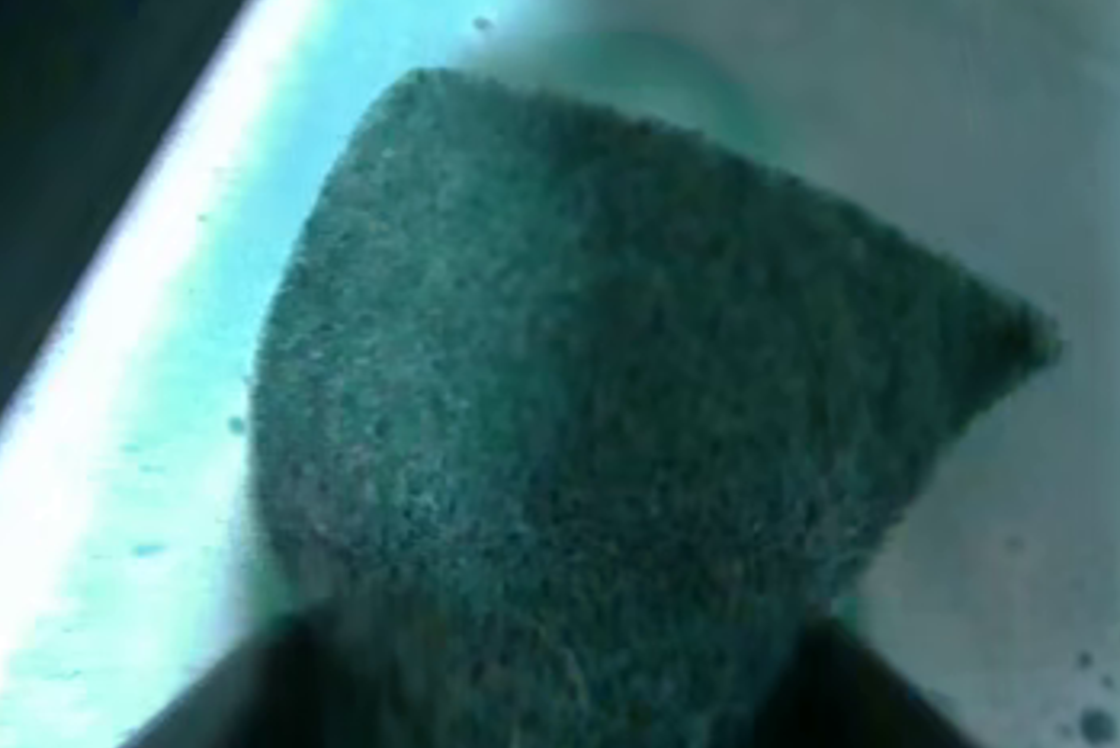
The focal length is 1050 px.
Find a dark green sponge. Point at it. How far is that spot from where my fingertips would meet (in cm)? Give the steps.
Where the fingertips would meet: pixel (547, 672), depth: about 9.5 cm
Dark green sponge: pixel (582, 399), depth: about 8.9 cm
Forward = object depth - fingertip depth = 8.9 - 9.5 = -0.6 cm
Right of the fingertips: about 0.3 cm
Down from the fingertips: about -2.6 cm
Straight-line distance = sqrt(forward^2 + right^2 + down^2) = sqrt((-0.6)^2 + 0.3^2 + (-2.6)^2) = 2.7 cm
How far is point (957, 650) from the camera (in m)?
0.11
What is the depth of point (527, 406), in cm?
8.9
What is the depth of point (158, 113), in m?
0.11
